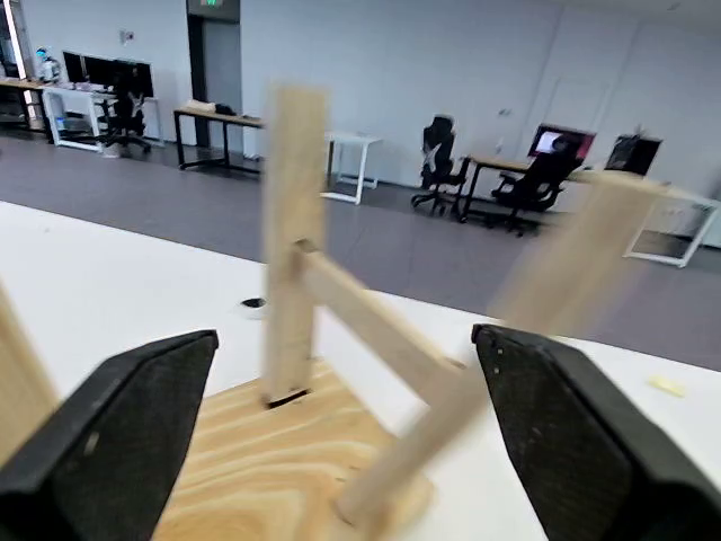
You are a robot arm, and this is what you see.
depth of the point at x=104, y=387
6.2 cm.
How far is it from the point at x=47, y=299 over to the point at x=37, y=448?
45.4 cm.
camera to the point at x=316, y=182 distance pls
20.9 cm.
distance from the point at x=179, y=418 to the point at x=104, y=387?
2.3 cm.
